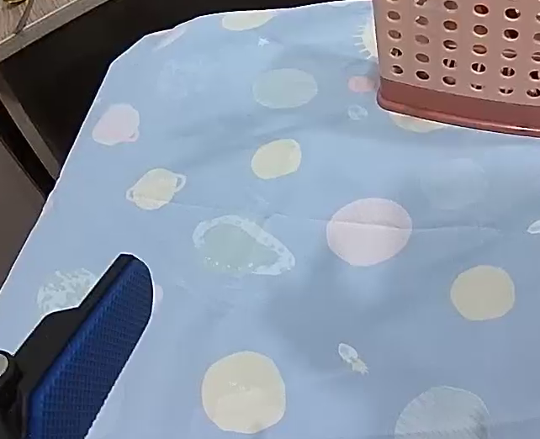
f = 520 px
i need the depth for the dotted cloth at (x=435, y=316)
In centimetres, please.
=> I'd say 26.4 cm.
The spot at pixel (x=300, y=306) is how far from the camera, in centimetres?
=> Somewhere near 28.6 cm.
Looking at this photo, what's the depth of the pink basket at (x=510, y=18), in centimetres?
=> Estimated at 25.7 cm.
